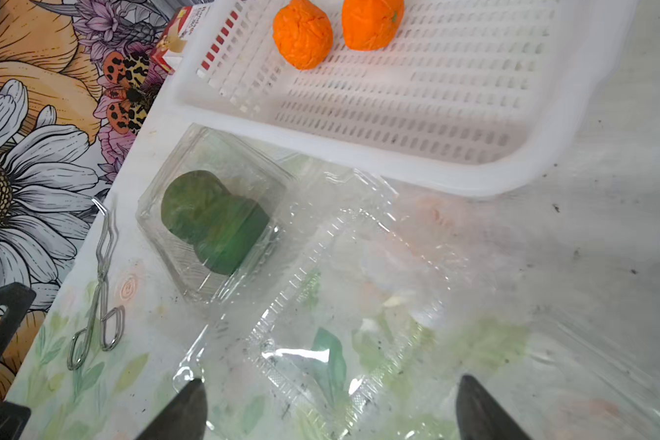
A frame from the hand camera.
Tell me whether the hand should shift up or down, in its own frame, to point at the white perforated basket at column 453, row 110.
up
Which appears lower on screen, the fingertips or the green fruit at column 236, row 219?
the fingertips
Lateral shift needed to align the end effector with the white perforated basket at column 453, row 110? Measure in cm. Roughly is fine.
right 10 centimetres
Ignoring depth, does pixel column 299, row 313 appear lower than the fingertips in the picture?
no
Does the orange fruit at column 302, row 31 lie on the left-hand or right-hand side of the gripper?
left
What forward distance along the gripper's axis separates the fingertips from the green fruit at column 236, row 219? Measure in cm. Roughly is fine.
19 centimetres
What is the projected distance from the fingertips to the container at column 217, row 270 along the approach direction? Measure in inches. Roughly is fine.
7 inches
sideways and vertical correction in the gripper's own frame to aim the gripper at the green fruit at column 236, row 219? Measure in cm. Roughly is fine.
left 8 centimetres, down 6 centimetres
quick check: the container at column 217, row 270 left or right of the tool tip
left
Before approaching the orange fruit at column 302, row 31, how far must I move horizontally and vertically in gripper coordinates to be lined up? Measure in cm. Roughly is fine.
left 3 centimetres, up 8 centimetres
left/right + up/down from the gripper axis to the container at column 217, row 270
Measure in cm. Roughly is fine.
left 10 centimetres, down 10 centimetres
